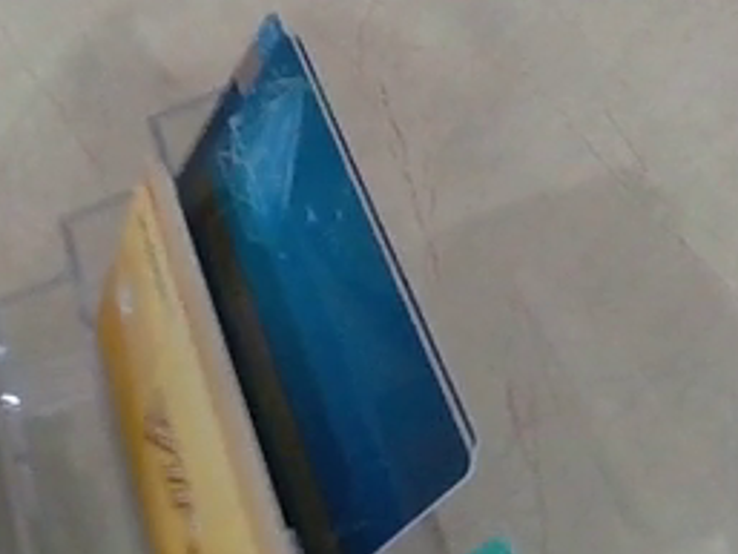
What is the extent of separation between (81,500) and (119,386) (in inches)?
2.28

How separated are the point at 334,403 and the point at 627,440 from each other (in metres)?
0.123

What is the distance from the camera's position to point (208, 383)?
189 mm

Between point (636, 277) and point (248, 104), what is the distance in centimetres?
13.6

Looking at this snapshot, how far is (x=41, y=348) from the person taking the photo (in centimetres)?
29.2

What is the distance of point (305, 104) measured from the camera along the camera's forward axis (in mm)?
194

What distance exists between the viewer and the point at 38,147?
0.337 m

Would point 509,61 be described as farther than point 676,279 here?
Yes

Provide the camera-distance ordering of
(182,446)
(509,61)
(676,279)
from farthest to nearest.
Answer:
(509,61) > (676,279) > (182,446)

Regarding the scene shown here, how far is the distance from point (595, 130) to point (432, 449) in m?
0.185

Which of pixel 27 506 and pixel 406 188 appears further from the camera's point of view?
pixel 406 188

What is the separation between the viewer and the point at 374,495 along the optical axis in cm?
17.2

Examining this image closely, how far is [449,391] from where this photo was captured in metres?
0.165

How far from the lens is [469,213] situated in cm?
31.7

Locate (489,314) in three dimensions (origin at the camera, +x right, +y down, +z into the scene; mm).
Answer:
(30, 10, 301)

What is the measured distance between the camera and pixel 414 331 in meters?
0.170

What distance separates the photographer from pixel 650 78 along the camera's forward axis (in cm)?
33.7

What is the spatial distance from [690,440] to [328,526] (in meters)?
0.132

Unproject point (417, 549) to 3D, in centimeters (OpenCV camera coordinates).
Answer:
(0.7, 4.0, 16.8)

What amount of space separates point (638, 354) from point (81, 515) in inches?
5.69

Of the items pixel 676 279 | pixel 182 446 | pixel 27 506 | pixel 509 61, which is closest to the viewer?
pixel 182 446

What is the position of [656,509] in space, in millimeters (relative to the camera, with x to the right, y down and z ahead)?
(66, 54, 274)

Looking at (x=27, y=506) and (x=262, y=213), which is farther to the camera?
(x=27, y=506)
